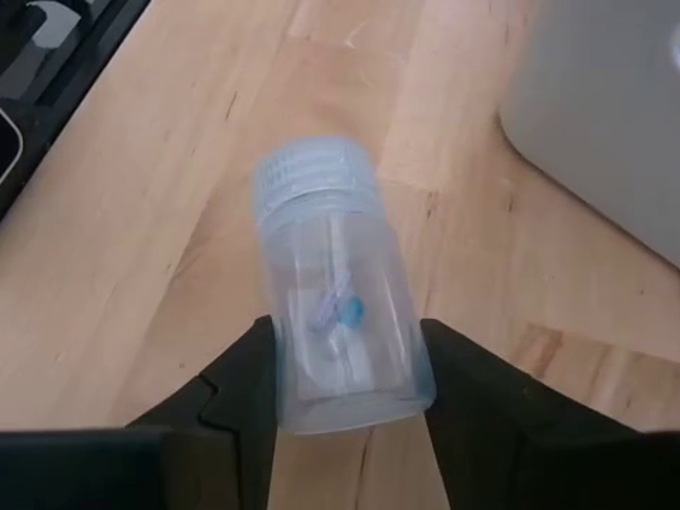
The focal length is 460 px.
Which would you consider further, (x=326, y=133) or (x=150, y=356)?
(x=326, y=133)

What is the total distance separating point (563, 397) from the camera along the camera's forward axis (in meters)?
0.071

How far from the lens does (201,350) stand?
11.6 centimetres

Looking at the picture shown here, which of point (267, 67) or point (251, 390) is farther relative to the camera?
point (267, 67)

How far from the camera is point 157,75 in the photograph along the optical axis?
0.507 feet

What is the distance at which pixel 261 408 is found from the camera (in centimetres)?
7.1

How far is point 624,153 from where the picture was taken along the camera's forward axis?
0.119 meters

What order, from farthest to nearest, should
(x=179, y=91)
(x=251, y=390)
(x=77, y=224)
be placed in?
1. (x=179, y=91)
2. (x=77, y=224)
3. (x=251, y=390)

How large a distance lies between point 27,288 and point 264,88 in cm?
9.5

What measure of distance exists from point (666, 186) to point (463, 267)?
0.171 feet

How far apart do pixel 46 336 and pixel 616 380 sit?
5.79 inches

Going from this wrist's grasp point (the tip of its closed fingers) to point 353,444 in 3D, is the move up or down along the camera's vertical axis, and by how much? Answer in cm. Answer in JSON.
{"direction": "down", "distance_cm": 2.5}

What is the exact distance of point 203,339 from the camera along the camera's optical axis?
0.384 feet

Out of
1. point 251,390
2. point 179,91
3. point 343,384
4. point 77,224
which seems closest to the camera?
point 251,390

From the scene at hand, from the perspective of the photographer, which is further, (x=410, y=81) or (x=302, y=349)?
(x=410, y=81)

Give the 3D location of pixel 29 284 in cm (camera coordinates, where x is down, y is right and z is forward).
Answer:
(0.8, -8.5, 12.0)

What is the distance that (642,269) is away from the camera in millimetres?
133

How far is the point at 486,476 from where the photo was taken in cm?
7.4

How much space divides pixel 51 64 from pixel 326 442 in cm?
14.2

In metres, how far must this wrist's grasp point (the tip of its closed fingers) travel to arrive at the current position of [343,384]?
0.012

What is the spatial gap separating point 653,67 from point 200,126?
120 millimetres

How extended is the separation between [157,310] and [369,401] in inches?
2.35

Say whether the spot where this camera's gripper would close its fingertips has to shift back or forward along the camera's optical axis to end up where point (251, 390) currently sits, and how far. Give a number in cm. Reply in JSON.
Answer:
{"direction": "back", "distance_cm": 4.1}

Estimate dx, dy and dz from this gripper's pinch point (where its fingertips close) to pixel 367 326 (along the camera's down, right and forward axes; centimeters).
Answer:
(-0.2, 0.2, 0.6)

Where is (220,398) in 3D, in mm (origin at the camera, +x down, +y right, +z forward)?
(21, -17, 65)

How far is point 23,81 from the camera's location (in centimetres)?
13.1

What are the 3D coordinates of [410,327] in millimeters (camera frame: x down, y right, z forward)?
(19, 18, 119)
